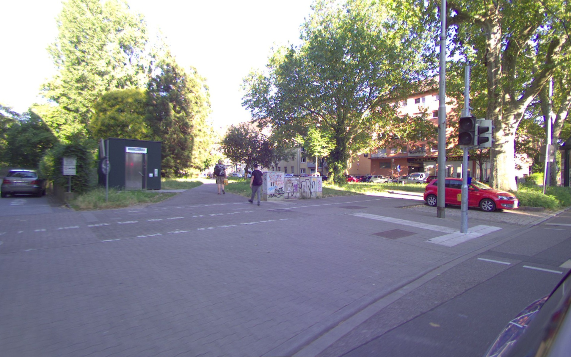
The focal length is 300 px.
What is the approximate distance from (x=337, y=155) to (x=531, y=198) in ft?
82.4

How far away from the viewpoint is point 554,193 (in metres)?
14.6

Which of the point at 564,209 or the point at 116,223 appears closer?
the point at 116,223

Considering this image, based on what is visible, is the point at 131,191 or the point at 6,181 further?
the point at 6,181

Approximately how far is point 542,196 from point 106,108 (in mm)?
40005

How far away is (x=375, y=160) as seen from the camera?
5973 centimetres

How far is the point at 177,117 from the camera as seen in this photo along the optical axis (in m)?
34.0

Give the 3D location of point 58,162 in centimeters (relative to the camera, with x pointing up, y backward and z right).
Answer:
(62, -1477, -1117)

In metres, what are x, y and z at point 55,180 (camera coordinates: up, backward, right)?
(-0.23, -13.30, -10.19)

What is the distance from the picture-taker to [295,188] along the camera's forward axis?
52.9ft

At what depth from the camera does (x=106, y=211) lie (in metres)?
9.97

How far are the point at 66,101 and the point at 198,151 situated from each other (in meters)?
32.3

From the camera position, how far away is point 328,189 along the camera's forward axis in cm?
2005

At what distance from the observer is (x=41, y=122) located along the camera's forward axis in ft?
202

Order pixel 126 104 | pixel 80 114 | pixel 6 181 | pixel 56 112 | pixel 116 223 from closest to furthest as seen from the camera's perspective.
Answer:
pixel 116 223 → pixel 6 181 → pixel 126 104 → pixel 80 114 → pixel 56 112

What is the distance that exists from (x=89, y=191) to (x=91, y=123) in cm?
2561

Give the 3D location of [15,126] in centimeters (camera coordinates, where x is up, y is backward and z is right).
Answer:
(884, -5566, -5008)

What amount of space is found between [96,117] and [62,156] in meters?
25.4

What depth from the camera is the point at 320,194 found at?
17360mm

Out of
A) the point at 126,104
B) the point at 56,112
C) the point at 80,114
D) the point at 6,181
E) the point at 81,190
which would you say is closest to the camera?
the point at 81,190

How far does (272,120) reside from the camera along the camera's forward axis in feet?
133

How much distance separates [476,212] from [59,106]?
71.3m

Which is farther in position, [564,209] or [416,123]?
[416,123]
